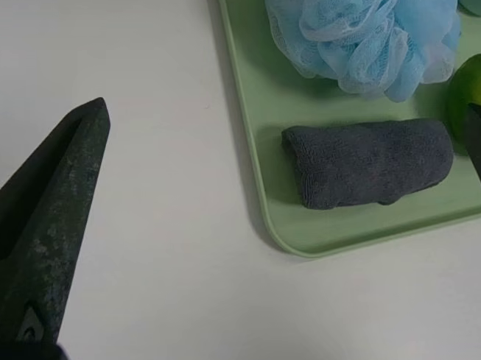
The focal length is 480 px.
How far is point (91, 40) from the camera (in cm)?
33.0
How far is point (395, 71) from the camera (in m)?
0.30
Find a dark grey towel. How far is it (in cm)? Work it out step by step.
Location: (367, 162)
Edges: (366, 123), (371, 202)
Size in pixels = sqrt((371 - 366)^2 + (202 - 123)^2) = 79 px
True size ≈ 5.6 cm
Distance from the camera = focal length * true size / size in pixels = 480 * 5.6 / 79 = 34.0 cm
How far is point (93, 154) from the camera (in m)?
0.11
